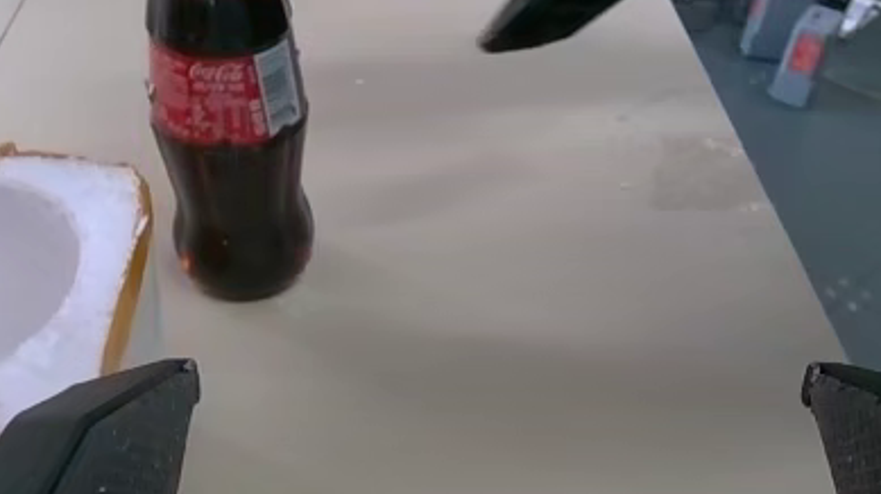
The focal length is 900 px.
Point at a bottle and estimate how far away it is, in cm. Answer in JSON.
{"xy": [227, 94], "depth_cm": 29.2}
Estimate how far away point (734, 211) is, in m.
0.416
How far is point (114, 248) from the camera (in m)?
0.227
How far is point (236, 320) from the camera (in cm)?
34.8
